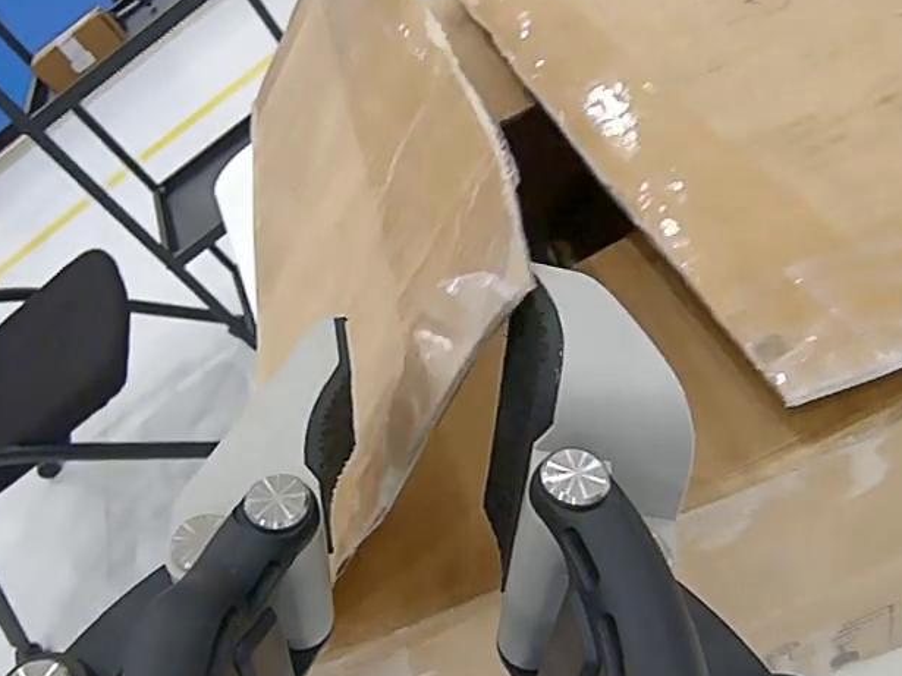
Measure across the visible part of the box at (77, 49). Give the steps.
True span ~ 16.6 cm
Edge pixels: (39, 81), (115, 19)
Span in the image = sqrt((115 - 39)**2 + (81 - 19)**2) = 98 px
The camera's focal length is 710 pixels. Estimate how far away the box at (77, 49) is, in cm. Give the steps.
Depth = focal length * true span / span in the image = 710 * 16.6 / 98 = 120.3 cm
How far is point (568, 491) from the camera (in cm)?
8.5
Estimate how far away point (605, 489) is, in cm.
8.5
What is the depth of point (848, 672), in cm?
23.7
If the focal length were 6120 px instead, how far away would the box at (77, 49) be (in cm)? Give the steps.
Depth = focal length * true span / span in the image = 6120 * 16.6 / 98 = 1036.7 cm
